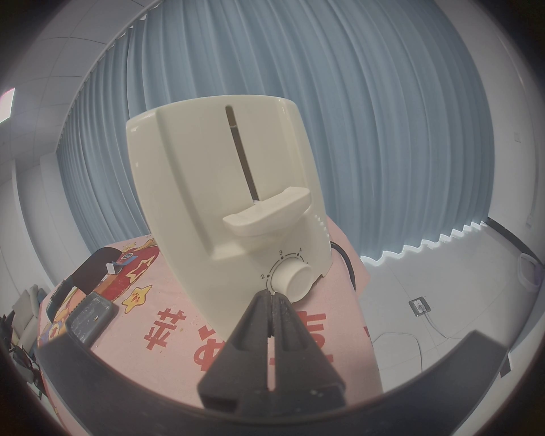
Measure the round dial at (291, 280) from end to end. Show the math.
True size ≈ 2.5 cm
Opposite edges: (283, 294), (303, 261)
Apparent size = sqrt((303 - 283)^2 + (294 - 261)^2) = 39 px
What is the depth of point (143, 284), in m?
0.186
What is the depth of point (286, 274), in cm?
8.7
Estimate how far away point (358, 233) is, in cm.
93.4
